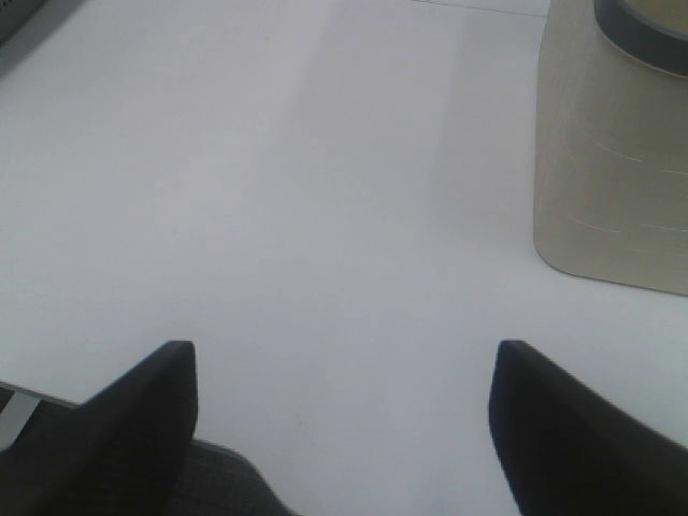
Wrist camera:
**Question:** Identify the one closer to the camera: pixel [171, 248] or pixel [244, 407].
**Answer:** Pixel [244, 407]

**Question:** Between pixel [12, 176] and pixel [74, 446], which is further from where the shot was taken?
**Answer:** Pixel [12, 176]

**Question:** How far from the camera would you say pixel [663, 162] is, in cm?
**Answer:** 30.5 cm

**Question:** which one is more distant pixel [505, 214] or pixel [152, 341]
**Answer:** Pixel [505, 214]

